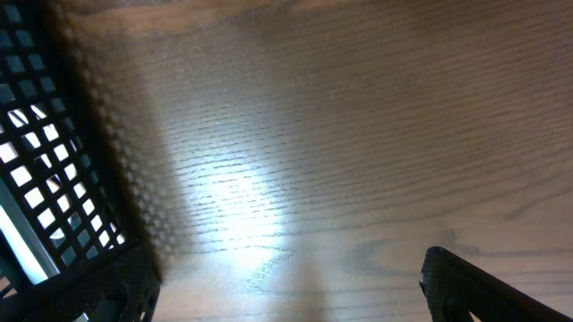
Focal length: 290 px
Compared with the jaws, the black basket near (64, 209) is off to the left.
Measured along the approach axis, the fingertips are short of the black basket near (64, 209) by 2.4 in.
